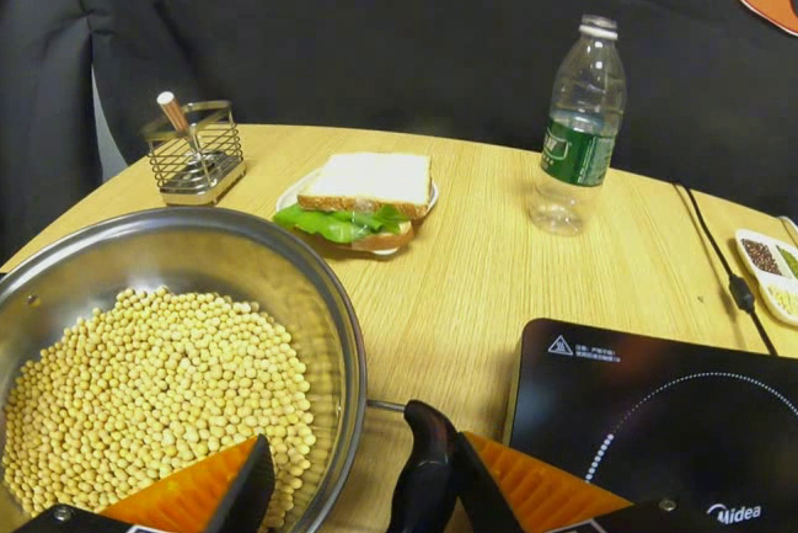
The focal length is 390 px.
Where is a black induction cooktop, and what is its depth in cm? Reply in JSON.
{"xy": [653, 404], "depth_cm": 14.9}
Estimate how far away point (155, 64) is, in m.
0.560
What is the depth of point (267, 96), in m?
0.591
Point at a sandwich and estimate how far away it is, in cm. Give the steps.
Pixel: (363, 204)
Edges: (297, 200), (430, 204)
Span in the image = √((430 - 297)² + (204 - 200)²) = 133 px
Actual span ≈ 10.9 cm
Depth = focal length × actual span / span in the image = 390 × 10.9 / 133 = 32.0 cm
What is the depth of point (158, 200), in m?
0.425
